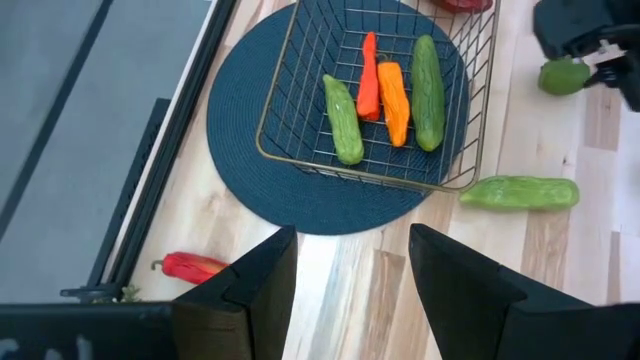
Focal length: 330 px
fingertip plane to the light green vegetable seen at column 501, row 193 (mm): 249
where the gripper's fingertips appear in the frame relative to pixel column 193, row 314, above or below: above
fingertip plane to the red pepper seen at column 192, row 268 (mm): 251
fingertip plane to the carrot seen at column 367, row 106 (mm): 344
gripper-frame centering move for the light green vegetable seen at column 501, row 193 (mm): right: 194, down: 82
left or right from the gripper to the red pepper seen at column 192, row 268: left
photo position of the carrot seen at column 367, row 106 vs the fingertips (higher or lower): higher
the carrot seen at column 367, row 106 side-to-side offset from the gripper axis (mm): right: 48
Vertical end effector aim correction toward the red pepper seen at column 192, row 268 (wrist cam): down
